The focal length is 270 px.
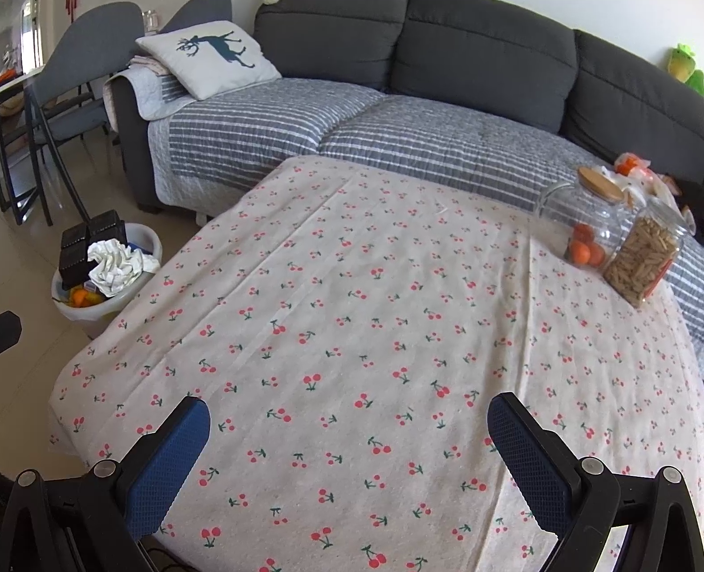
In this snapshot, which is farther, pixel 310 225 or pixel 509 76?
pixel 509 76

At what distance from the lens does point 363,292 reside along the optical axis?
1.075ft

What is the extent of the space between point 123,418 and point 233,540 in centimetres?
13.2

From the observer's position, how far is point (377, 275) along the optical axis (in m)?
0.347

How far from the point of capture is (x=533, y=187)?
48.7 cm

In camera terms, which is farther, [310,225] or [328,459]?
[310,225]

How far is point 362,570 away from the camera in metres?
0.144

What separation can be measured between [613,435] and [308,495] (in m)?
0.281

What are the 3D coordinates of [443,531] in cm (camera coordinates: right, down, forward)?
(6.2, 16.3, 16.4)

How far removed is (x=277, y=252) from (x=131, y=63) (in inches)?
36.67

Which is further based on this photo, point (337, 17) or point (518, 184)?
point (337, 17)

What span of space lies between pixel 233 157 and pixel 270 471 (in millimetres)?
664

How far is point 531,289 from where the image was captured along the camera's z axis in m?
0.347

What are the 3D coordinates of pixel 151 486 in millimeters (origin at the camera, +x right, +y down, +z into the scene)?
(-51, 51, 59)

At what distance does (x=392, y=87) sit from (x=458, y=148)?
21.37 inches

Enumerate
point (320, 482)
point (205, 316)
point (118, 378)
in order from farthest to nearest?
point (205, 316) → point (118, 378) → point (320, 482)

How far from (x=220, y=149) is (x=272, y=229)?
0.419 meters

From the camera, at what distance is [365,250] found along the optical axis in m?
0.378

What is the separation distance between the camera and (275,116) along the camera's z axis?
2.019 ft

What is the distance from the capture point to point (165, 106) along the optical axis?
0.695m

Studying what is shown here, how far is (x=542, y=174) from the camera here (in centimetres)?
49.7

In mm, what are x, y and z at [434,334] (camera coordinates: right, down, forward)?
(78, 45, 296)

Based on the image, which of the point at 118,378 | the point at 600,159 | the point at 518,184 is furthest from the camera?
the point at 600,159
